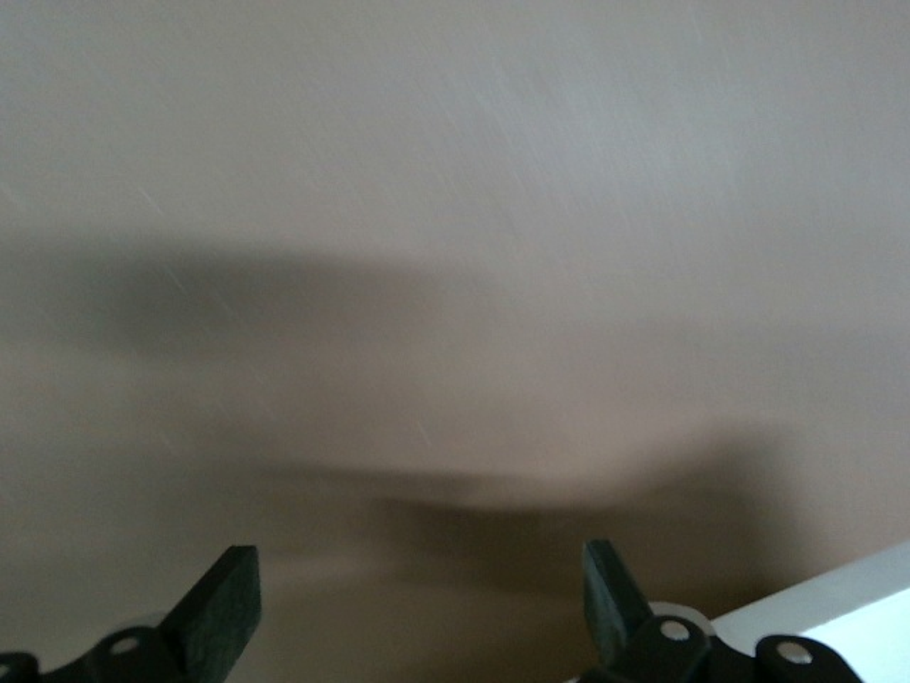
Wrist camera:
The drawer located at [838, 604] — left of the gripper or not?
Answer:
no
